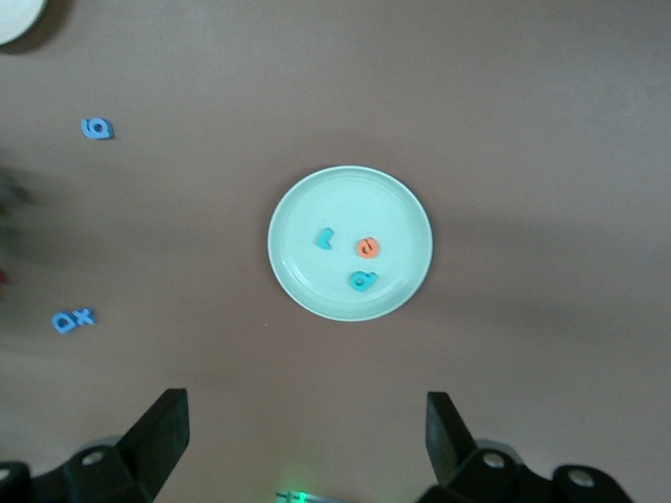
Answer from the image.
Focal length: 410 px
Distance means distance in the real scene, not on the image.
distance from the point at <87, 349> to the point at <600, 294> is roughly 721 mm
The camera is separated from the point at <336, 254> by 519 mm.
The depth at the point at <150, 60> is 467 mm.
